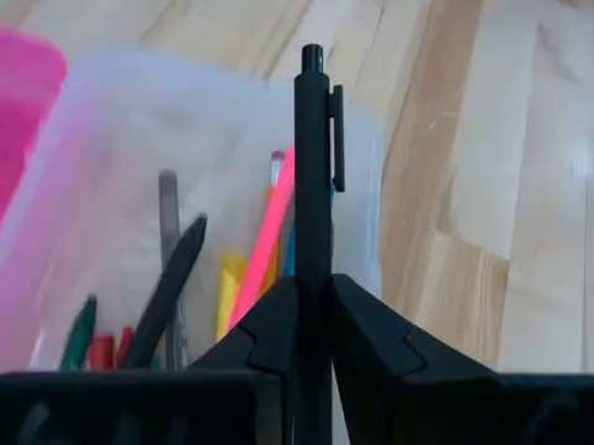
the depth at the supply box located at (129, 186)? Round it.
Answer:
18 cm.
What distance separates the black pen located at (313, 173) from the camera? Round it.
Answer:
10 cm.
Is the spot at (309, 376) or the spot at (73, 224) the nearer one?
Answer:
The spot at (309, 376).
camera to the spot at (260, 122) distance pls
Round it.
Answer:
21 cm.
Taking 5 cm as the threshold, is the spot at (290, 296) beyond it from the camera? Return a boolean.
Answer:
True
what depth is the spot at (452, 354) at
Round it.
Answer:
7 cm.
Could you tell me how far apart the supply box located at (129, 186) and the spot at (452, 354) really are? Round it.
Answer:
15 cm.
